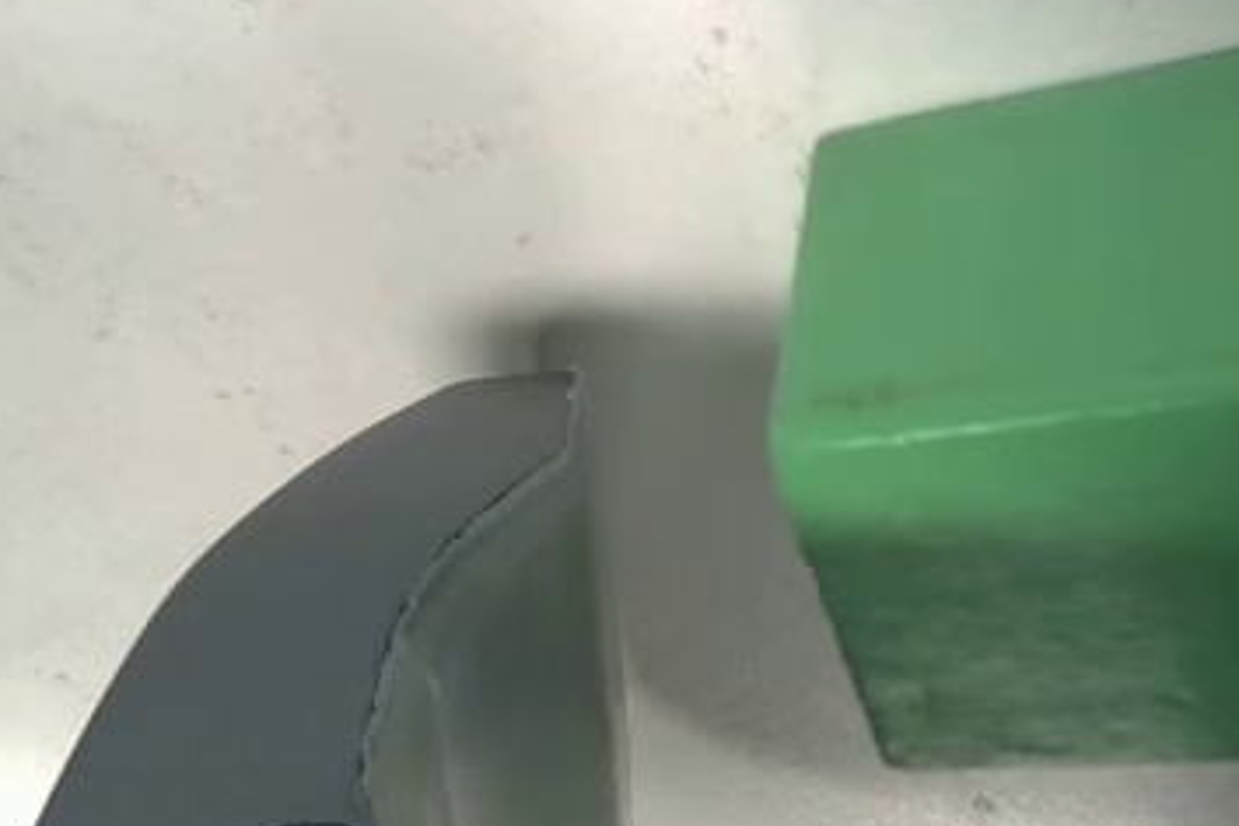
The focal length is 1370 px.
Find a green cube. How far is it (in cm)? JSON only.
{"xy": [1104, 404], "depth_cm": 8.3}
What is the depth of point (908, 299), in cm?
9.4
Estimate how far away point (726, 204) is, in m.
0.125
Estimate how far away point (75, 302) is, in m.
0.152
